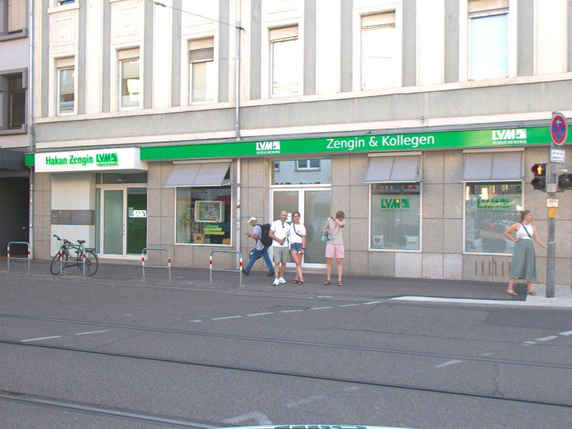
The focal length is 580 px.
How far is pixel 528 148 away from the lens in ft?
44.6

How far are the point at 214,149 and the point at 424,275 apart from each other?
283 inches

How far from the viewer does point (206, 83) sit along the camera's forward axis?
18.8 meters

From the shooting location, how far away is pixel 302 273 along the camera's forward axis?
14.6 meters

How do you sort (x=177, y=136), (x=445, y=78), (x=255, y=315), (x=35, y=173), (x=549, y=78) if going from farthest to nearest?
(x=35, y=173) → (x=177, y=136) → (x=445, y=78) → (x=549, y=78) → (x=255, y=315)

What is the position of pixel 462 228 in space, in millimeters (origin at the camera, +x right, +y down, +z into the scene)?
(4567, 338, 14940)

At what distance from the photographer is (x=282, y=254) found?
14.6 meters

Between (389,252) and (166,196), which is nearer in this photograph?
(389,252)

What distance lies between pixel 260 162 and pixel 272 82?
7.71ft

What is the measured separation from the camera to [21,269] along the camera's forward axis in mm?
20024

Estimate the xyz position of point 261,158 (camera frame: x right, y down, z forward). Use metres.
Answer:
(-0.72, -1.57, 16.97)

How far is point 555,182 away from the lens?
12171 mm

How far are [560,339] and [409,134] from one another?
27.7 feet

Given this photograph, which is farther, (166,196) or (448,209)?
(166,196)

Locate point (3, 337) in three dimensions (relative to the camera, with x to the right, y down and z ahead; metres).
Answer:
(-3.83, 1.59, 7.86)

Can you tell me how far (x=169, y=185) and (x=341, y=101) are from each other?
5.95 m

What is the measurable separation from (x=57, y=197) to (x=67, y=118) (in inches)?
109

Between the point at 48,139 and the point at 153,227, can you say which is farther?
the point at 48,139

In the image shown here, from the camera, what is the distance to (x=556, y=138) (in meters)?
12.0

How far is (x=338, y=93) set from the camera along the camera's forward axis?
647 inches

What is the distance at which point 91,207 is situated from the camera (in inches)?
799

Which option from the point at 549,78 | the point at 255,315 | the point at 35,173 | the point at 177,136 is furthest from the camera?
the point at 35,173

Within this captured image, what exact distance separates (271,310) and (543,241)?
24.8 feet
